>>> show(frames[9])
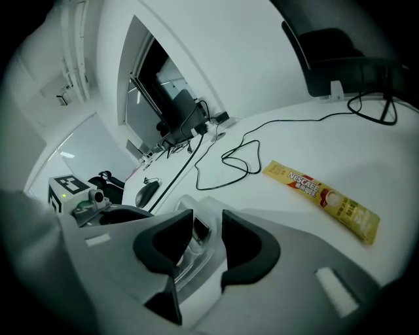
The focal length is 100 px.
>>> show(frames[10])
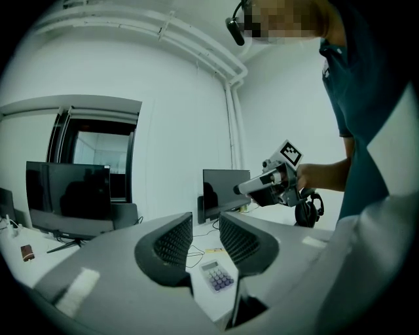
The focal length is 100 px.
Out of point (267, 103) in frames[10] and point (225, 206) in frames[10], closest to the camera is point (225, 206) in frames[10].
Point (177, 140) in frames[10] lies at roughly 82.4 cm from the camera.
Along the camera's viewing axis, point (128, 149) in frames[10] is 72.9 cm out.
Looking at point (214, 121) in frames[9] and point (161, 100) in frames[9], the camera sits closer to point (214, 121) in frames[9].
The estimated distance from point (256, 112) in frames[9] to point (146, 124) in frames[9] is 64.4 cm.
